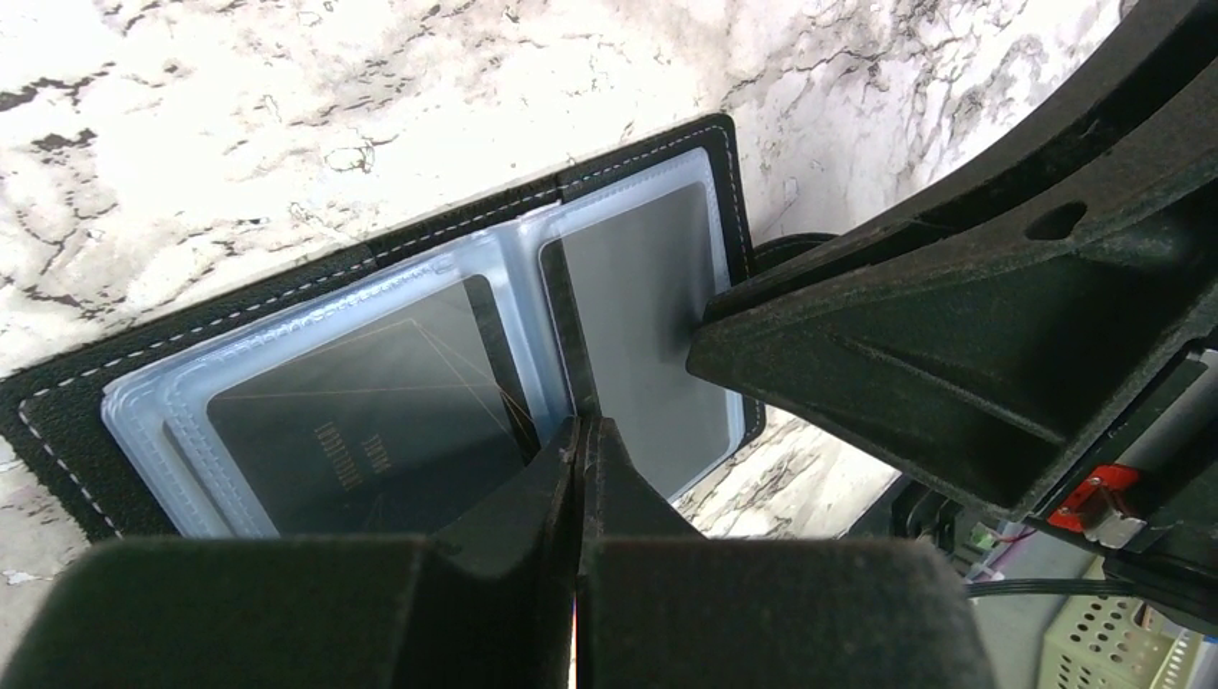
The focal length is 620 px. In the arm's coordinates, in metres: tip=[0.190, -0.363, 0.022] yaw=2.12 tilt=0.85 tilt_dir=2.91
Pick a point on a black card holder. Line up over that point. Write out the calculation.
Black card holder: at (52, 427)
Spot straight below the gripper: (572, 423)
Offset right in the image ≈ -0.092 m
Offset up in the image ≈ 0.024 m
Image right, in the arm's axes = (cos(yaw), sin(yaw)) = (cos(2.12), sin(2.12)) = (-0.522, 0.853)
Image up, in the arm's axes = (-sin(yaw), cos(yaw)) = (-0.853, -0.522)
Move = offset right × image right + offset up × image up = -0.092 × (-0.522, 0.853) + 0.024 × (-0.853, -0.522) = (0.028, -0.091) m
Target = tip + move = (0.190, -0.363) + (0.028, -0.091) = (0.218, -0.454) m
Length of the move = √(0.028² + (-0.091)²) = 0.095 m
Lined up to begin with (within 0.02 m)? 0.095 ≥ 0.02, so no
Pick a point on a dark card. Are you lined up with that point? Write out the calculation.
Dark card: at (378, 431)
Spot straight below the gripper: (572, 423)
Offset right in the image ≈ -0.046 m
Offset up in the image ≈ 0.011 m
Image right, in the arm's axes = (cos(yaw), sin(yaw)) = (cos(2.12), sin(2.12)) = (-0.522, 0.853)
Image up, in the arm's axes = (-sin(yaw), cos(yaw)) = (-0.853, -0.522)
Move = offset right × image right + offset up × image up = -0.046 × (-0.522, 0.853) + 0.011 × (-0.853, -0.522) = (0.015, -0.045) m
Target = tip + move = (0.190, -0.363) + (0.015, -0.045) = (0.205, -0.408) m
Length of the move = √(0.015² + (-0.045)²) = 0.047 m
Lined up (within 0.02 m)? 0.047 ≥ 0.02, so no
